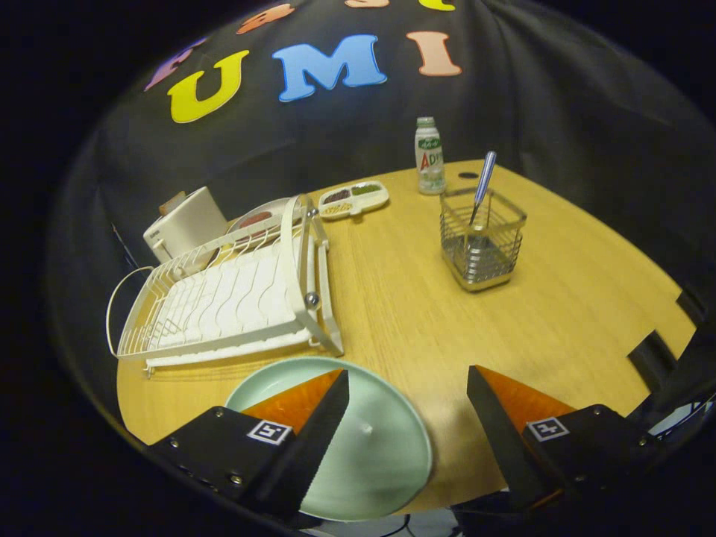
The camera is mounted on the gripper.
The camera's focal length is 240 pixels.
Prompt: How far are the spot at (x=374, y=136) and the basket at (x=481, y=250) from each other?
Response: 26.4 inches

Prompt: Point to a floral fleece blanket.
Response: No floral fleece blanket in view

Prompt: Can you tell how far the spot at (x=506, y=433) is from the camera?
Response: 2.5 inches

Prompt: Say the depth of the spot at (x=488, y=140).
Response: 28.2 inches

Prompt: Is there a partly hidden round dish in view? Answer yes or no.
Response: Yes

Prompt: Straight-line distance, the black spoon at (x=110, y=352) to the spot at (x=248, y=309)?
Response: Not in this picture

